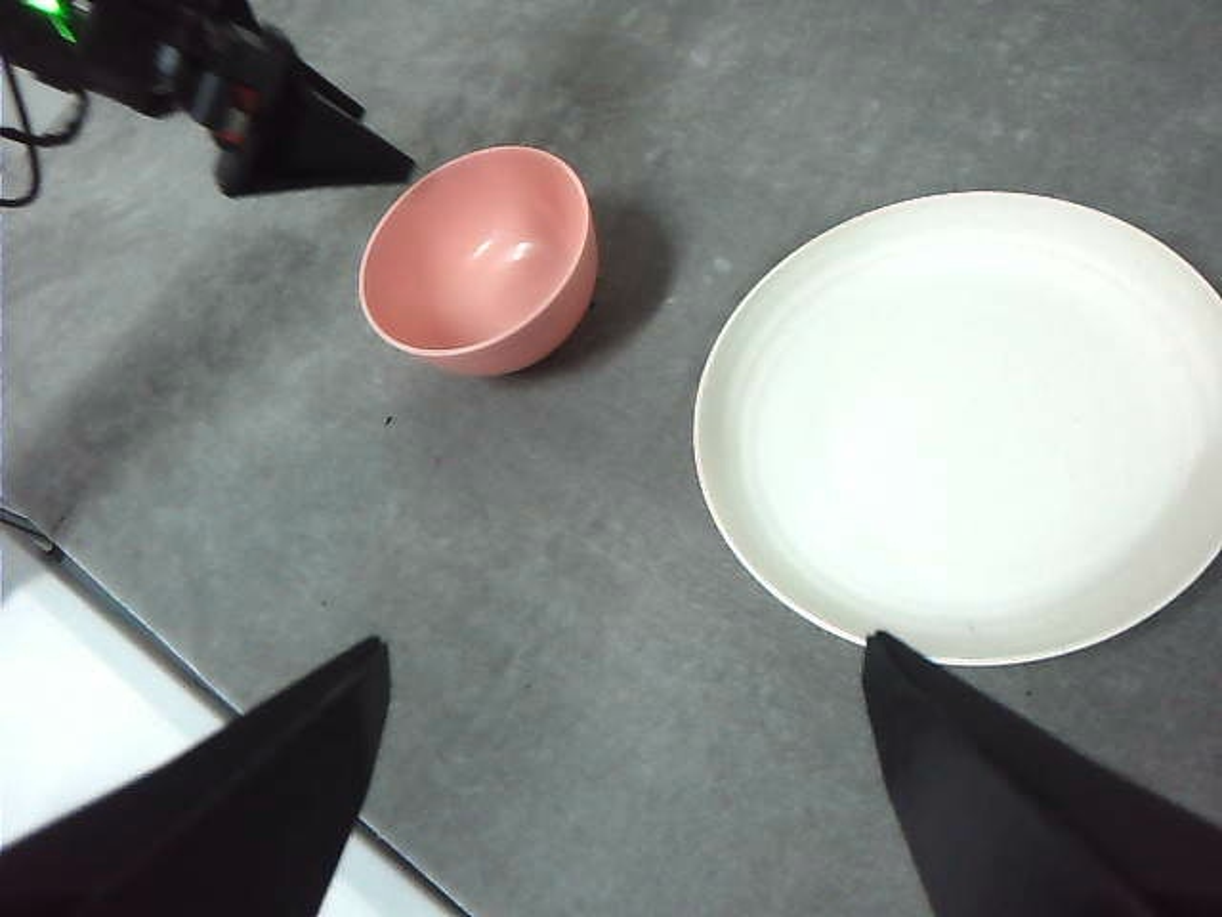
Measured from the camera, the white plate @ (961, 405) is 0.35 metres away.
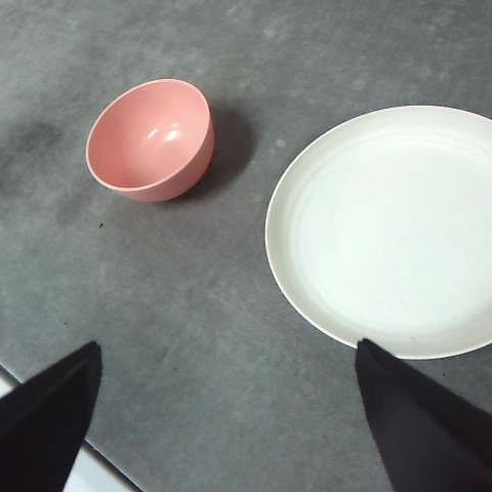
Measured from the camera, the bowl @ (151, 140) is 0.46 metres away.
